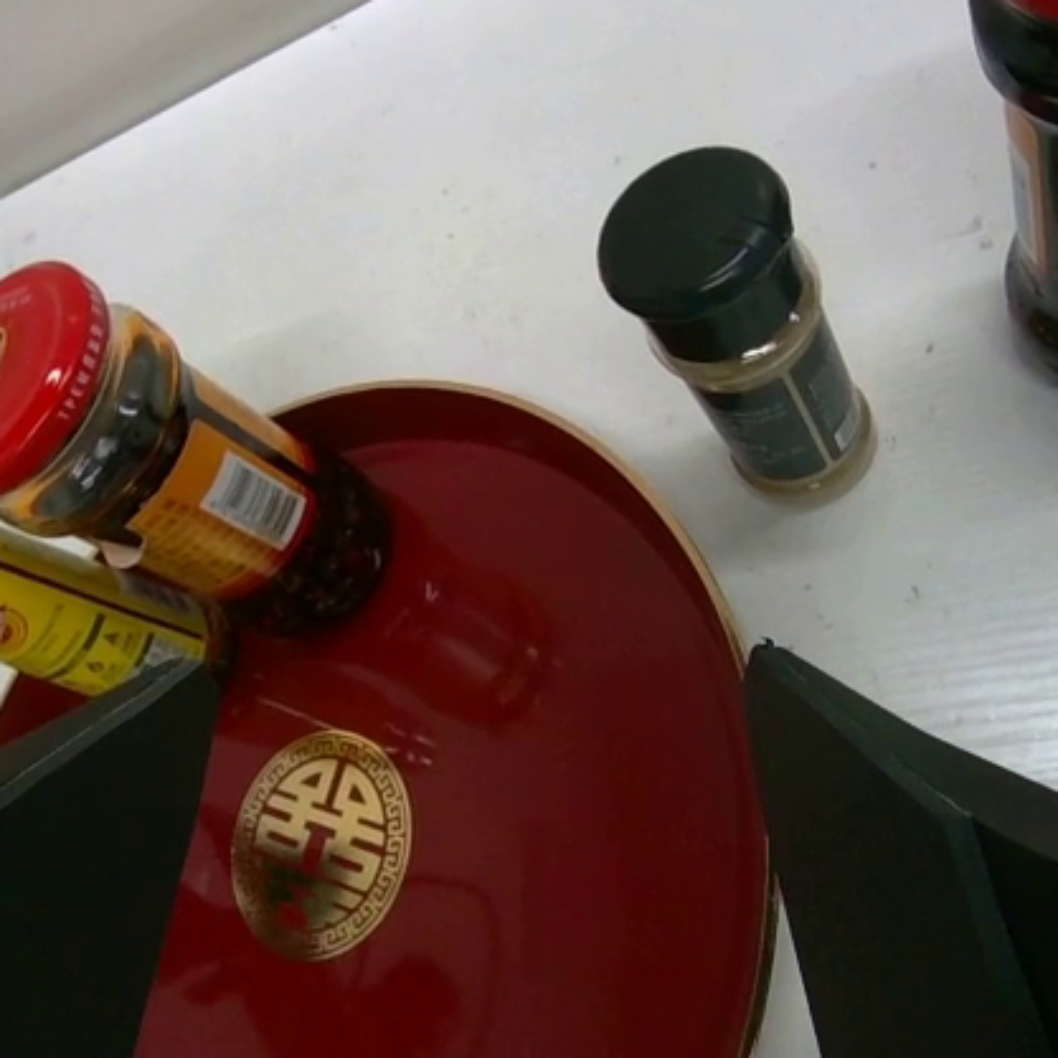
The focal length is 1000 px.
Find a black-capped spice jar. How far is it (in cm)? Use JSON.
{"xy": [704, 260], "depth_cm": 19.9}
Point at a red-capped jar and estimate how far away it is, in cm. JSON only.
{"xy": [62, 412], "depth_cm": 23.4}
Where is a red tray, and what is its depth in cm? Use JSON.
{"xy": [473, 917], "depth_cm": 28.0}
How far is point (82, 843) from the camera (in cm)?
10.4
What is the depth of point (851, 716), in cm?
11.2
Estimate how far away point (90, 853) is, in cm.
10.5
